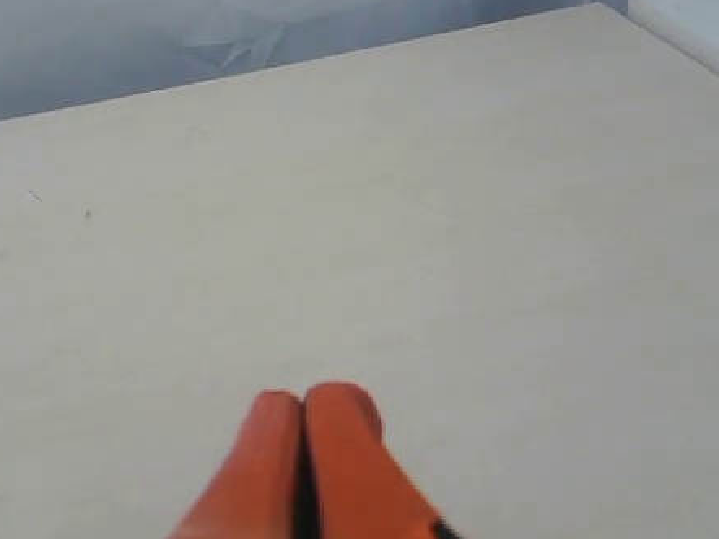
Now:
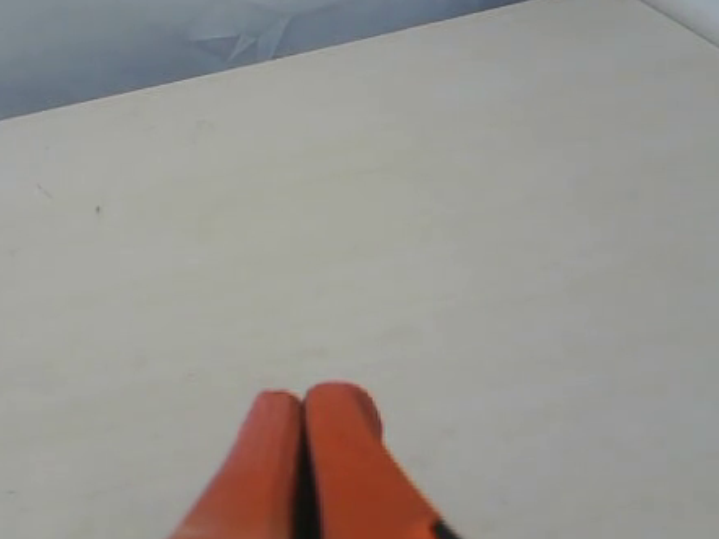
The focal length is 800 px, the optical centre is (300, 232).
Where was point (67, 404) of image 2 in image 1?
[56, 409]
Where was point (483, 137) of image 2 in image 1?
[476, 151]
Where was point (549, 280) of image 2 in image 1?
[538, 295]
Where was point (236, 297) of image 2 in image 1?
[227, 305]
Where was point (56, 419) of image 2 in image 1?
[44, 424]
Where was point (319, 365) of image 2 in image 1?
[310, 375]
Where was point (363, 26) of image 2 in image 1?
[357, 37]
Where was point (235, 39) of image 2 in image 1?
[229, 47]
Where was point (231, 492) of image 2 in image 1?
on the gripper
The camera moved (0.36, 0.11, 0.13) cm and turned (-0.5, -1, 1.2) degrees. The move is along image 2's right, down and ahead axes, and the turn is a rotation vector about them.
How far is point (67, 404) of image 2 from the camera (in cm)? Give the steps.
Match in image 1: (56, 409)
Lens distortion: small
Corrected for the turn = (56, 409) rotated by (0.5, 1, -1.2) degrees = (75, 406)
Shift in x = 75 - 67 = 8 px, too small to triangulate
Estimated depth ≈ 39.4 cm
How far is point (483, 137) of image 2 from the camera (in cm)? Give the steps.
Match in image 1: (476, 151)
Lens distortion: small
Corrected for the turn = (476, 151) rotated by (0.5, 1, -1.2) degrees = (489, 140)
Shift in x = 489 - 483 = 6 px, too small to triangulate
Estimated depth ≈ 53.2 cm
